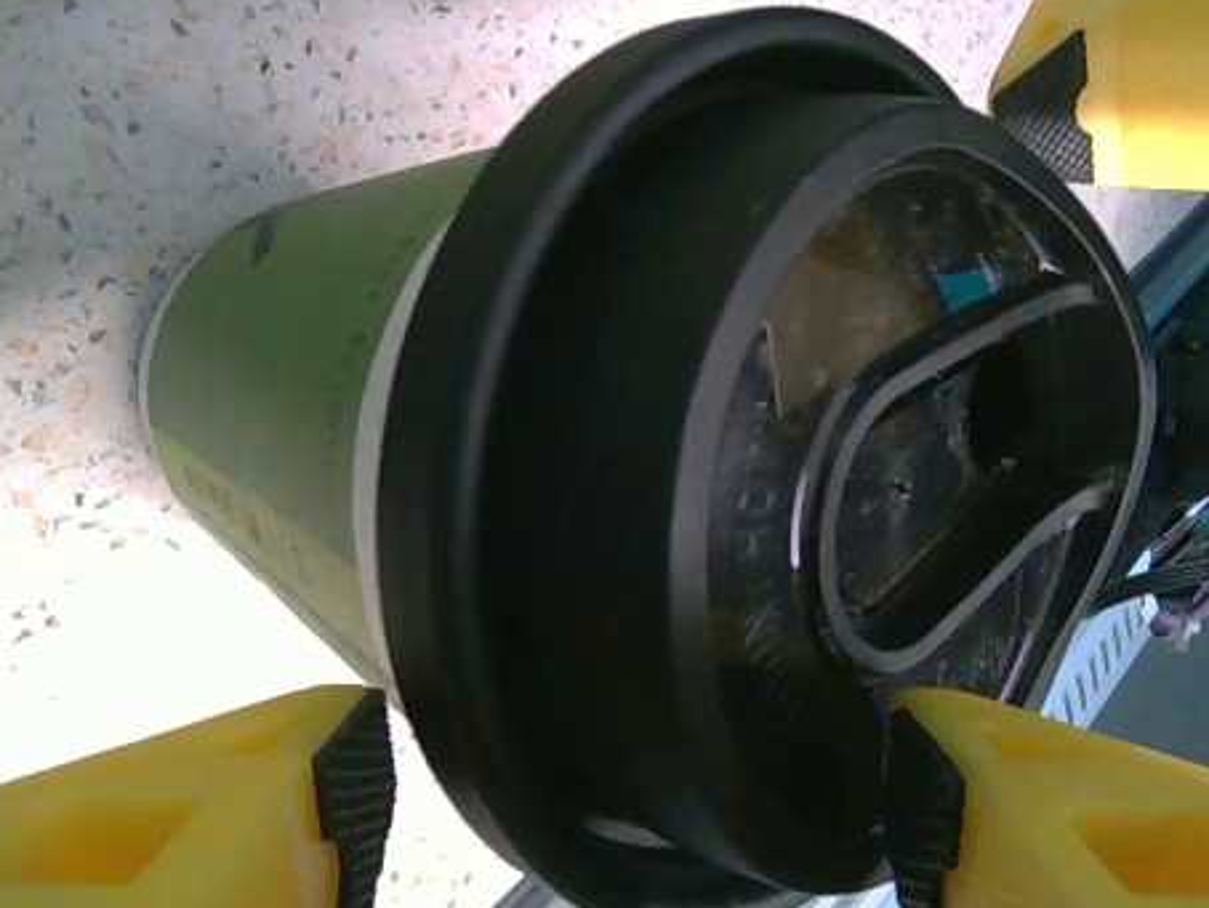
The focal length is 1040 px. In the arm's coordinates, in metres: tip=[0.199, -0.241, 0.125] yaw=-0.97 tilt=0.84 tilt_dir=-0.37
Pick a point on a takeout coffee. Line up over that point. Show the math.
Takeout coffee: at (565, 493)
Where the gripper would land: (631, 738)
Error right in the picture ≈ -0.013 m
Error up in the picture ≈ 0.025 m
Picture right, in the arm's axes = (cos(yaw), sin(yaw)) = (cos(-0.97), sin(-0.97)) = (0.565, -0.825)
Picture up, in the arm's axes = (-sin(yaw), cos(yaw)) = (0.825, 0.565)
Move = error right · picture right + error up · picture up = -0.013 · (0.565, -0.825) + 0.025 · (0.825, 0.565) = (0.013, 0.025) m
Goal = tip + move = (0.199, -0.241) + (0.013, 0.025) = (0.212, -0.216) m
Length of the move = √(0.013² + 0.025²) = 0.028 m
Already lined up (within 0.02 m)? 0.028 ≥ 0.02, so no
